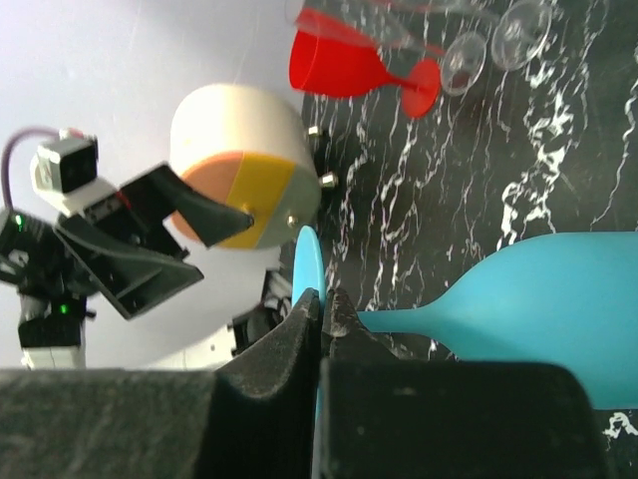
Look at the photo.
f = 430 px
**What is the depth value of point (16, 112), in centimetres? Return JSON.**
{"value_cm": 73.6}

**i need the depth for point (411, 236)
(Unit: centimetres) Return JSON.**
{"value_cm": 54.2}

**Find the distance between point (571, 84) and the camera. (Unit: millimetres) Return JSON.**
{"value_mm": 362}

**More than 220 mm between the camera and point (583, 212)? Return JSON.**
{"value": true}

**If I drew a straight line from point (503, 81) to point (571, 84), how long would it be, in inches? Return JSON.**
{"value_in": 3.1}

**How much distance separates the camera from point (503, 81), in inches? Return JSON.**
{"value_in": 16.9}

